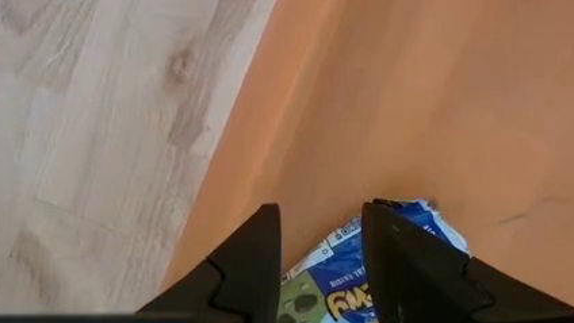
- What's the distance to the blue bar @ (x=344, y=292) from the camera position?
a: 32 cm
b: 11 cm
c: 16 cm
d: 23 cm
- c
- Need depth of point (x=286, y=223) from the camera.
a: 11 cm
b: 28 cm
c: 18 cm
- c
- Point (x=123, y=141) to the blue bar @ (x=344, y=292), how far?
a: 4 cm
b: 2 cm
c: 6 cm
d: 11 cm
- d
- Where along the depth axis is point (x=123, y=141), counting from the camera?
a: 4 cm
b: 7 cm
c: 18 cm
d: 11 cm
- c
- Between point (x=352, y=108) and point (x=540, y=164), how far is it?
a: 2 cm
b: 8 cm
c: 5 cm
d: 3 cm
- b
